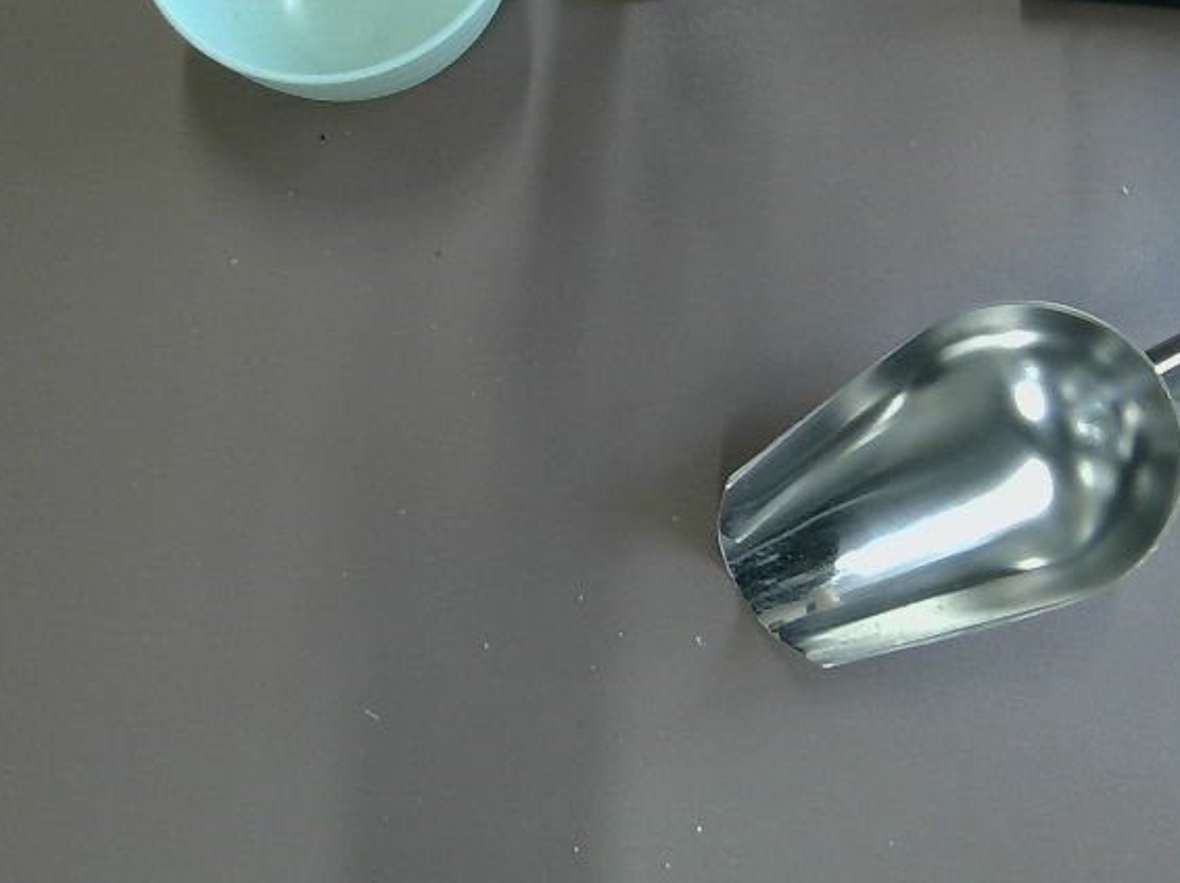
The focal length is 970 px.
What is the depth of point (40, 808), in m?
0.344
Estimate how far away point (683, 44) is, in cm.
37.1
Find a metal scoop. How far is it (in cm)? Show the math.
Pixel: (988, 474)
Endpoints: (969, 311), (1046, 608)
Span in pixels = √((1046 - 969)² + (608 - 311)²) = 307 px
Actual span ≈ 9.8 cm
Depth = focal length · actual span / span in pixels = 970 · 9.8 / 307 = 31.0 cm
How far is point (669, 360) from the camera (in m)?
0.355
